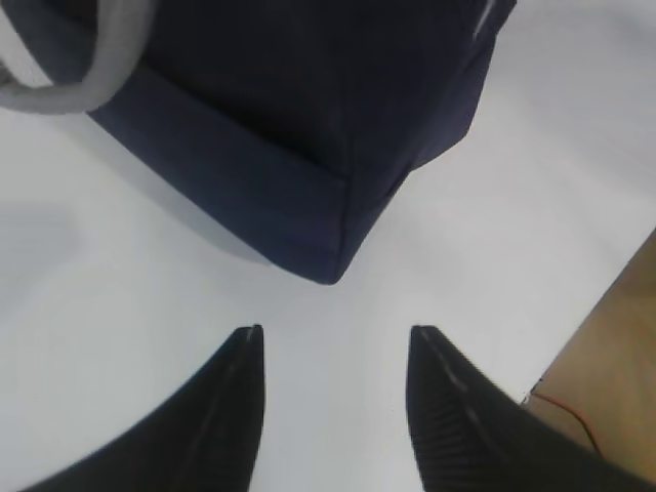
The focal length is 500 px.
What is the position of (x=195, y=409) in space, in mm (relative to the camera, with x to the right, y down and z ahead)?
(-21, 29, 81)

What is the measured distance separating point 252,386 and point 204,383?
15 mm

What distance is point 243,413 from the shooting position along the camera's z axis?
0.312 feet

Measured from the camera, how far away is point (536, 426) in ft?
0.252

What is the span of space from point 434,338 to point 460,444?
0.095ft

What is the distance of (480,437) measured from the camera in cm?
7.3

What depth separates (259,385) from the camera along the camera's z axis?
0.110m

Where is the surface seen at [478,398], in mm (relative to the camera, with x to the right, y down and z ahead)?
(25, 28, 85)

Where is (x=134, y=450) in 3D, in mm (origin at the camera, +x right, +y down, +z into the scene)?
(-27, 30, 70)

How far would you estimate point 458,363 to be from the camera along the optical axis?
9.7cm

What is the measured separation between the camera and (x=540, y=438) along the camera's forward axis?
2.89 inches

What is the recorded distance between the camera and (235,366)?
95 millimetres

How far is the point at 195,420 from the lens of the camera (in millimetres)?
78

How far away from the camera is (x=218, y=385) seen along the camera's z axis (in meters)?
0.088
